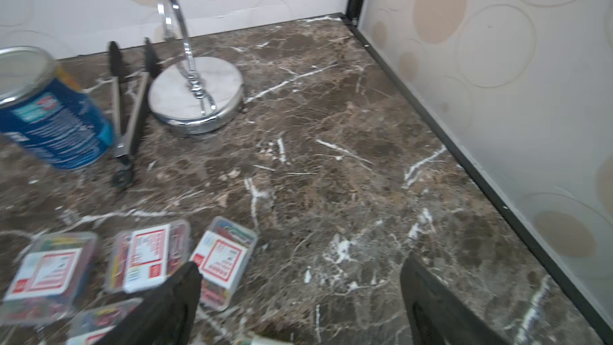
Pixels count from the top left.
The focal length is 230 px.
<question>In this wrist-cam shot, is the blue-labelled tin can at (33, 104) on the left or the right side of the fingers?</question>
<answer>Left!</answer>
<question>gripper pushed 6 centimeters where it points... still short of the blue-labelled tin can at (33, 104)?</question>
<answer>Yes</answer>
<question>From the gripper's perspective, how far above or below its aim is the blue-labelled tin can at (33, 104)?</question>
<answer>Nudge it 2.1 centimeters up.</answer>
